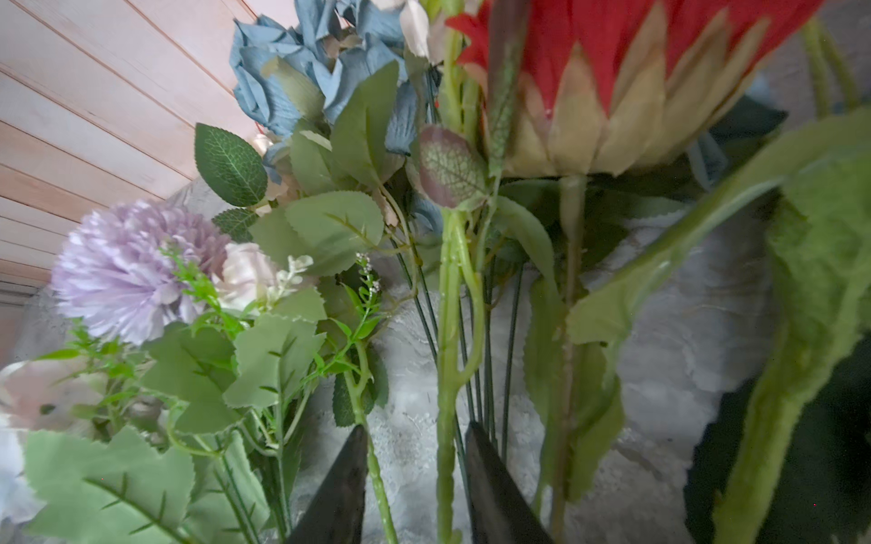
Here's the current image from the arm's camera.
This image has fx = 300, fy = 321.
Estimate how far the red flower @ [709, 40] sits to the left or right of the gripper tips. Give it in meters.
0.06 right
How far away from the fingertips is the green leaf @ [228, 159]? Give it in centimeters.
19
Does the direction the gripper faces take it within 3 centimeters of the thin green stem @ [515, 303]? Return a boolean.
False
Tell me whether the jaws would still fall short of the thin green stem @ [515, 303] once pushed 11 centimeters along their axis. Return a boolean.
False
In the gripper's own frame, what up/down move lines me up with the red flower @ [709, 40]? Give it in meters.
0.10 up
